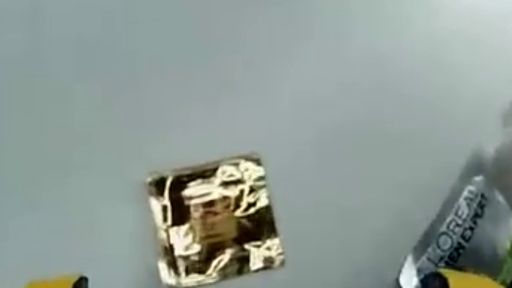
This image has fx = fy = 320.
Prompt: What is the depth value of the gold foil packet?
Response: 161 millimetres from the camera.

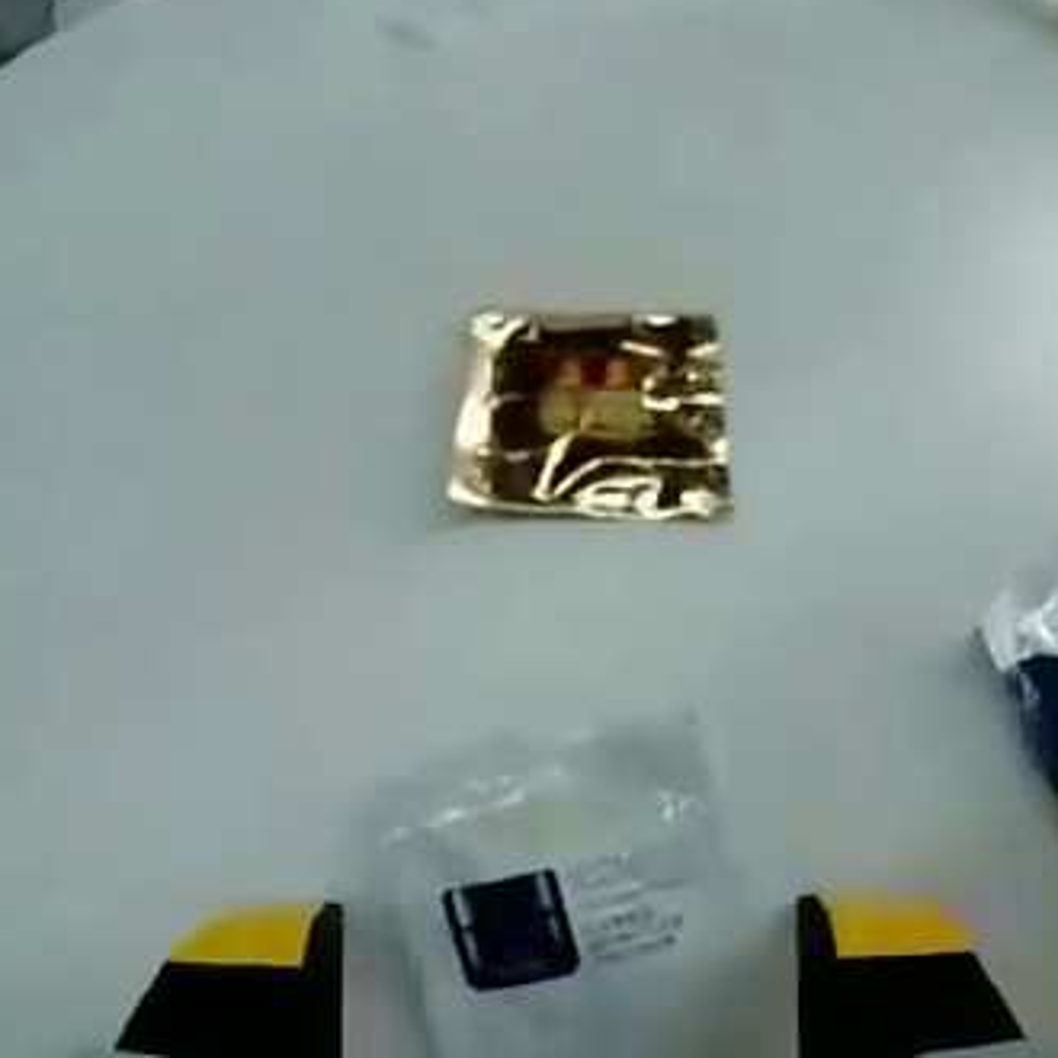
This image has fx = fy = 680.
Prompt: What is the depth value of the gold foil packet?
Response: 156 millimetres from the camera.

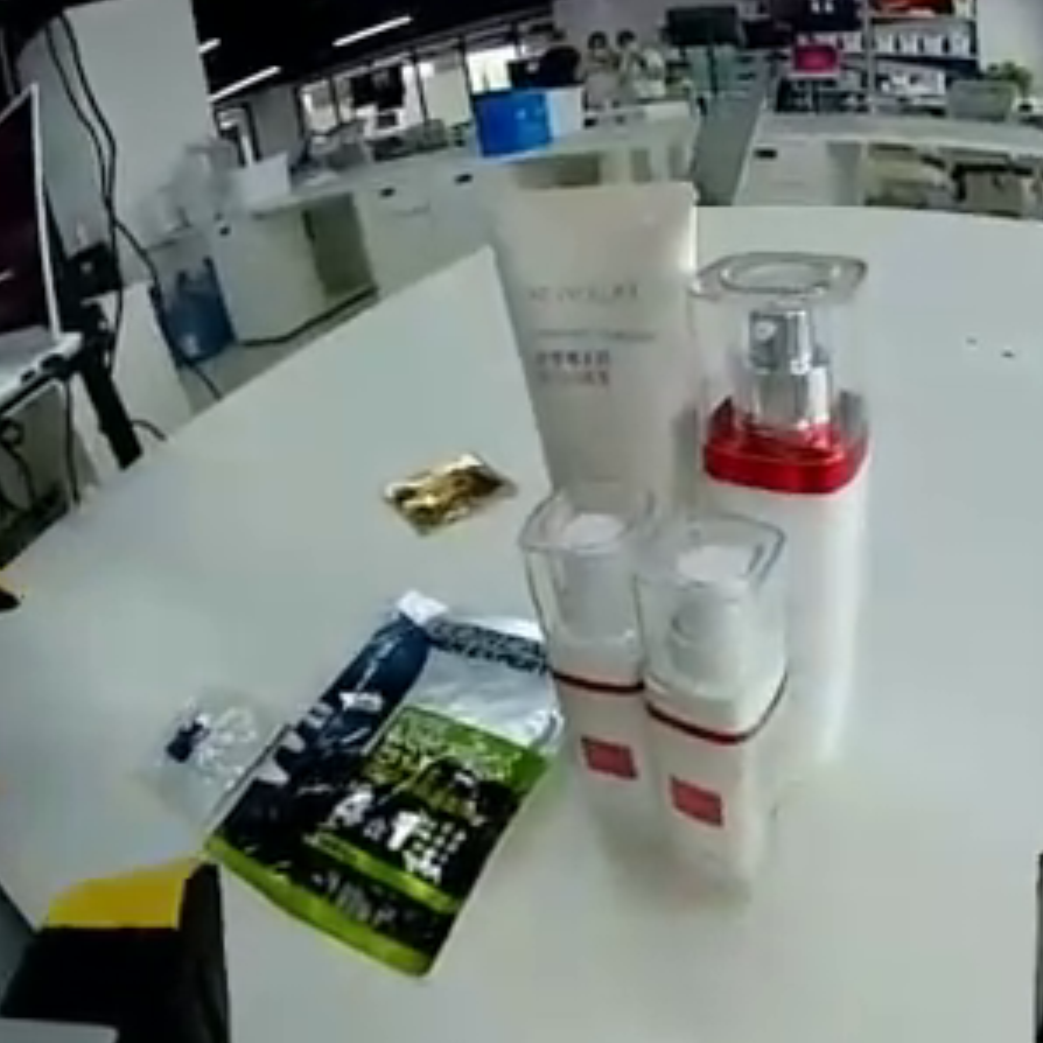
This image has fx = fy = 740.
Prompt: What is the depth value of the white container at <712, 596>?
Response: 145 millimetres from the camera.

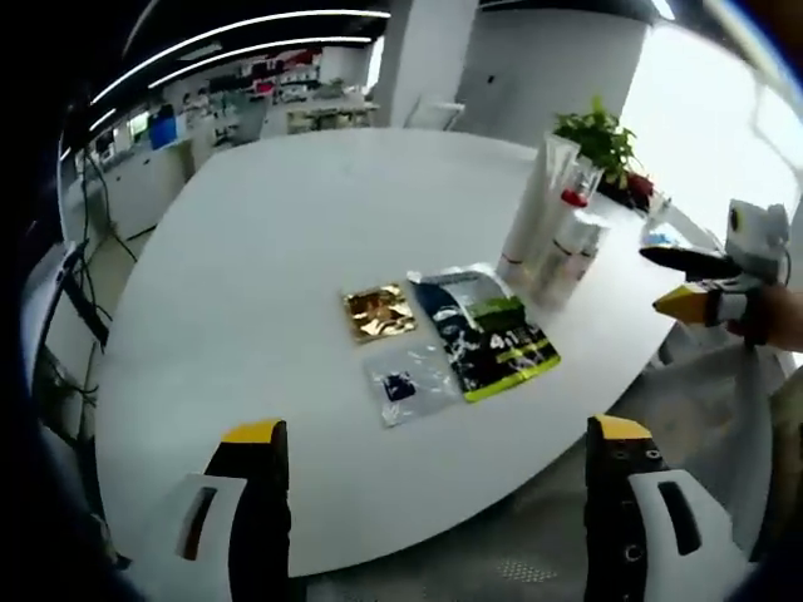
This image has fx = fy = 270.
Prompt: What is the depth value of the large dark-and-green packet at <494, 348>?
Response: 248 millimetres from the camera.

